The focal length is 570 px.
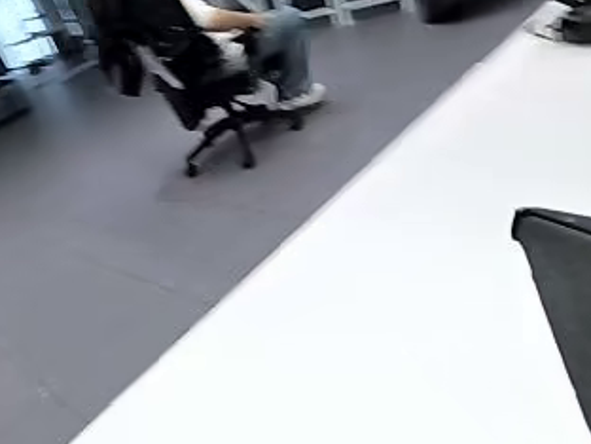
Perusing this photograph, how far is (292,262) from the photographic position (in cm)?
61.5

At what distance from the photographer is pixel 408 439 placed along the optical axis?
36.7 centimetres

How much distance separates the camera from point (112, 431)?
0.48 meters

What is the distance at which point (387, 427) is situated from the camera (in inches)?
14.99
